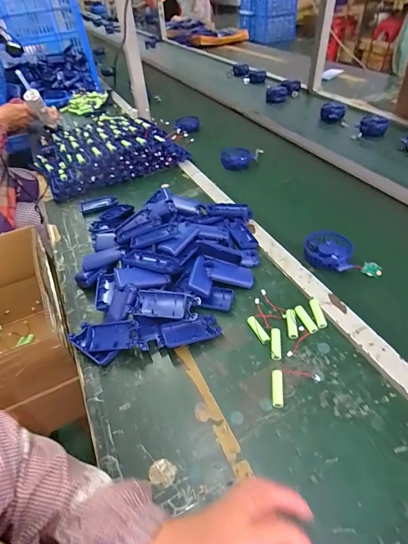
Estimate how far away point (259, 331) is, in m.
0.517
